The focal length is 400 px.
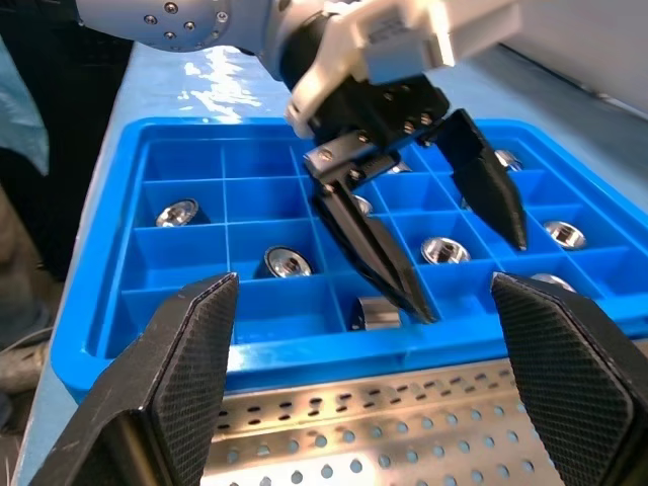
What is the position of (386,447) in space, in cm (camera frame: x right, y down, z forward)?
(3.5, 10.4, 20.3)

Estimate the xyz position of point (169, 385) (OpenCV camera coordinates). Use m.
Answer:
(-0.023, 0.022, 0.062)

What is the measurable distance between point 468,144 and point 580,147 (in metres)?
0.399

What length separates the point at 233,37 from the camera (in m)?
0.218

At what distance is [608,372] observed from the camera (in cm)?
6.2

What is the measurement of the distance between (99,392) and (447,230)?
0.885 ft

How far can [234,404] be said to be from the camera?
17.5 centimetres

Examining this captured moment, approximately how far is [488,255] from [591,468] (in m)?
0.212

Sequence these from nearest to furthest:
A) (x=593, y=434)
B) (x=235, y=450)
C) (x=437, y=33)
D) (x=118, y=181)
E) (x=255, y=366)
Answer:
1. (x=593, y=434)
2. (x=437, y=33)
3. (x=255, y=366)
4. (x=235, y=450)
5. (x=118, y=181)

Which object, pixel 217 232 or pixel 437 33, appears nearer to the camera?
pixel 437 33

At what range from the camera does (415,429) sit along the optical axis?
211 mm

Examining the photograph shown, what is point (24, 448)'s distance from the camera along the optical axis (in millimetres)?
190

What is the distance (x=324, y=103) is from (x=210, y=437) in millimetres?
151

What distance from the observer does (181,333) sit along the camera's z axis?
7.0cm

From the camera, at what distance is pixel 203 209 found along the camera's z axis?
0.964ft

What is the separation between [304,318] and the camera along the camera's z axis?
0.244 metres

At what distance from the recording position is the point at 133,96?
0.480 metres

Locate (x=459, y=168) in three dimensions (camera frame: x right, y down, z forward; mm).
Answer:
(75, -40, 213)

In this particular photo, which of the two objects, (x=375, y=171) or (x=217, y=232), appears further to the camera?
(x=217, y=232)

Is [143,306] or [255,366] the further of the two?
[143,306]

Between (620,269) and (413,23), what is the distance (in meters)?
0.255

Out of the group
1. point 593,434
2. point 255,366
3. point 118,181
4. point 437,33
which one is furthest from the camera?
point 118,181

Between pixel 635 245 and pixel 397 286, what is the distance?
0.700ft
